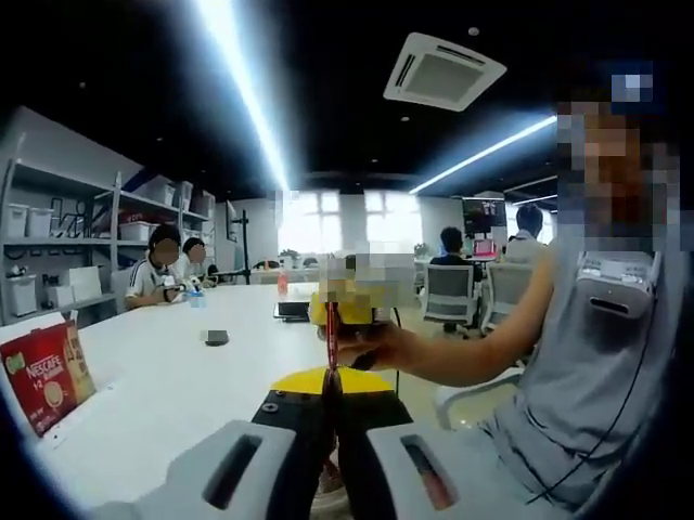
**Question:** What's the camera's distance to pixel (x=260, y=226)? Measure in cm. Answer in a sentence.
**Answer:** From the lens, pixel (x=260, y=226) is about 511.7 centimeters away.

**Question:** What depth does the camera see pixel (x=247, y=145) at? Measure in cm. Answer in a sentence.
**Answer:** From the lens, pixel (x=247, y=145) is about 304.5 centimeters away.

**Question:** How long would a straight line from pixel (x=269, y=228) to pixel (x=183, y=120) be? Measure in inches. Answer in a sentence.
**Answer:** Measured point to point, pixel (x=269, y=228) and pixel (x=183, y=120) are 131.3 inches apart.

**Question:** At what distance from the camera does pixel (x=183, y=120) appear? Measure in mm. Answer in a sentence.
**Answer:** From where the picture was taken, pixel (x=183, y=120) is about 1951 millimeters away.

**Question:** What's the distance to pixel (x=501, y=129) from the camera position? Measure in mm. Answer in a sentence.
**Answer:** Pixel (x=501, y=129) is at a depth of 2320 millimeters.

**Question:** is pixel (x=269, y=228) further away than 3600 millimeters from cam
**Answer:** yes

